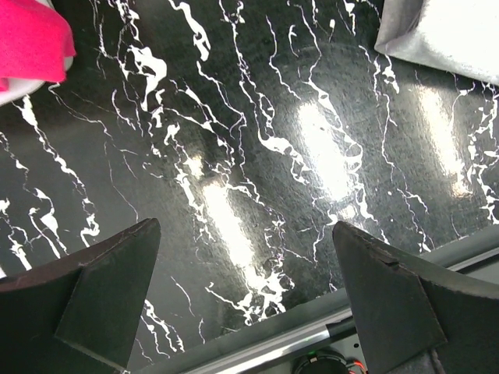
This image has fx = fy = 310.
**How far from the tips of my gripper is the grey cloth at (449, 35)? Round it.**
9 inches

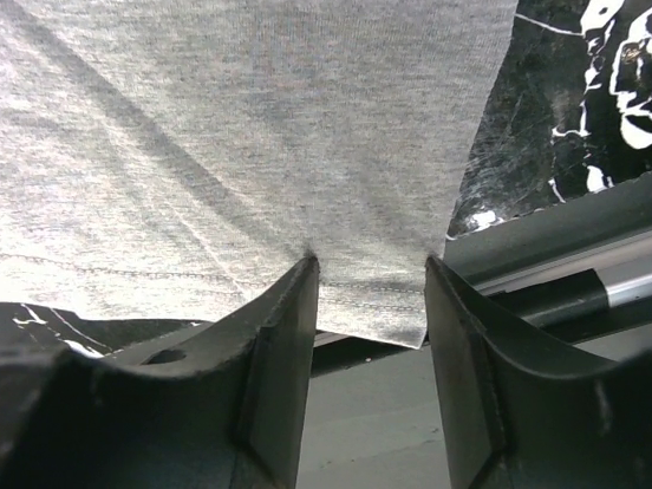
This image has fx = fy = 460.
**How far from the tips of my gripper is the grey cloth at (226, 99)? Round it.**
3 inches

